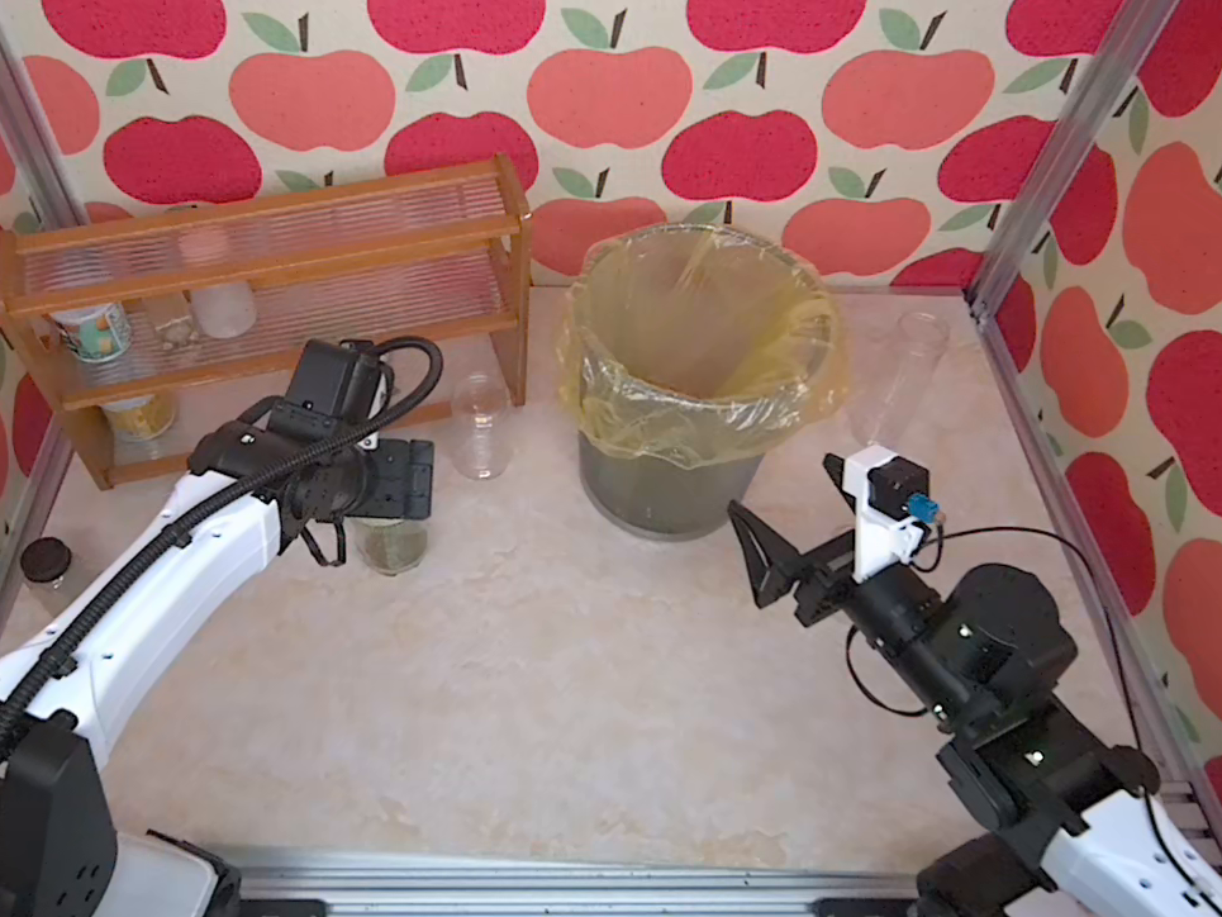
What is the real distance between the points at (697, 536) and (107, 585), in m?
0.668
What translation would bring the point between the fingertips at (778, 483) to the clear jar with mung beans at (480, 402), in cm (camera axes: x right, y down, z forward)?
-23.9, -5.8, 25.8
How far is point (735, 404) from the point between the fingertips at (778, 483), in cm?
7.7
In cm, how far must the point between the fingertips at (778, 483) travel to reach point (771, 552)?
9.2
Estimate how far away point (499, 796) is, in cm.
83.5
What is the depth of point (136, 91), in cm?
104.3
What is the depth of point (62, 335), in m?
0.932
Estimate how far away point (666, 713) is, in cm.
88.2
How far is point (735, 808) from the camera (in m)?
0.831
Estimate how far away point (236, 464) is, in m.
0.583
